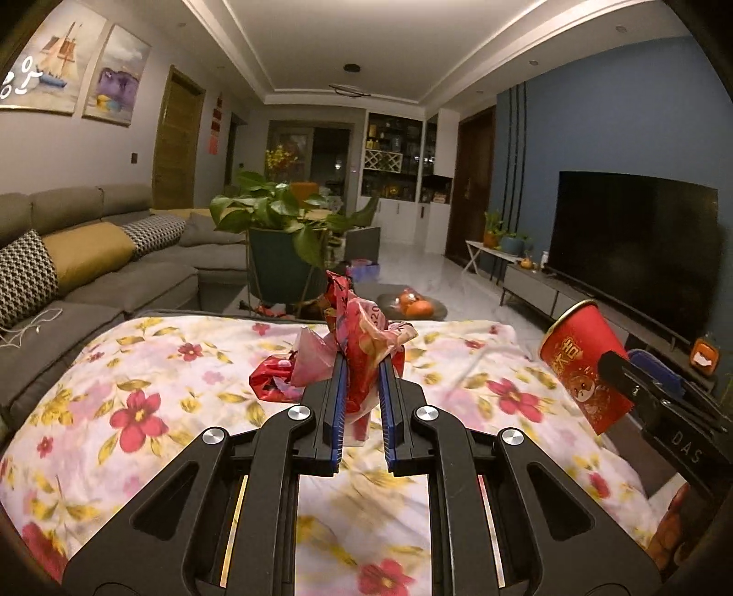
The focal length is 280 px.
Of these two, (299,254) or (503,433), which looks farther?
(299,254)

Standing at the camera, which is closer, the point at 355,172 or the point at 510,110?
the point at 510,110

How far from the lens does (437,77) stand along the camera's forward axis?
2887mm

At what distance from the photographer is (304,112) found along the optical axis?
4142 millimetres

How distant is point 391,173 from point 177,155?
349.1cm

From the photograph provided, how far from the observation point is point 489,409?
0.265 m

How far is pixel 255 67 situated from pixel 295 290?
3.953m

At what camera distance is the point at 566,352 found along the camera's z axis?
144 millimetres

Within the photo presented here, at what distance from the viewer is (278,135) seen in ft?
14.138

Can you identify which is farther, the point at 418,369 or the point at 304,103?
the point at 304,103

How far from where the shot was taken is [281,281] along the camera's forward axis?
1.775 ft

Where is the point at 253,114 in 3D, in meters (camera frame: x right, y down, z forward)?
(-2.000, -3.232, 4.020)

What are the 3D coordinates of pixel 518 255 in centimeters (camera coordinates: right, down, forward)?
(148.5, -35.8, 236.7)

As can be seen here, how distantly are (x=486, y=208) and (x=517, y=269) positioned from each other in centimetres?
153.4

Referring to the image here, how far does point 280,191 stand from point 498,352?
46.7cm

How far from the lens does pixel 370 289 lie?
1.072m

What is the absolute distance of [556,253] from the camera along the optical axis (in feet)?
5.990

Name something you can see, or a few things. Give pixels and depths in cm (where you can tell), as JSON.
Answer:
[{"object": "potted plant", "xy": [279, 229], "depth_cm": 49.7}, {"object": "grey sofa", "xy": [115, 274]}, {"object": "TV", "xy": [631, 248]}, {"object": "flowered tablecloth", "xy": [138, 389], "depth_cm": 22.4}, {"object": "cup", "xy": [582, 362], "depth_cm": 13.4}]
